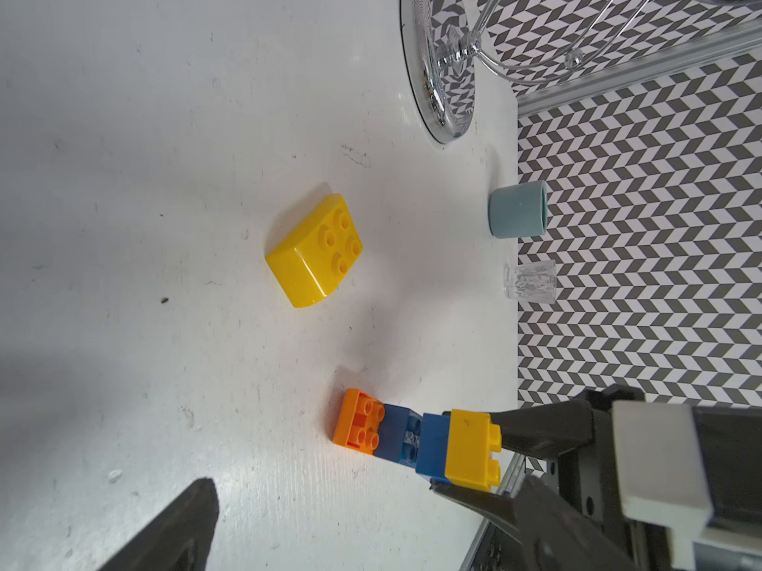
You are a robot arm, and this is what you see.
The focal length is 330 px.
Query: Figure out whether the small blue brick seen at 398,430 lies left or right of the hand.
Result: right
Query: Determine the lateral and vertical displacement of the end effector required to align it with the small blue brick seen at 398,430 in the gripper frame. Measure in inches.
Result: right 1.3 / down 3.3
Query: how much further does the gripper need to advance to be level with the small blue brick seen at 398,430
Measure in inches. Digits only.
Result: 3.6
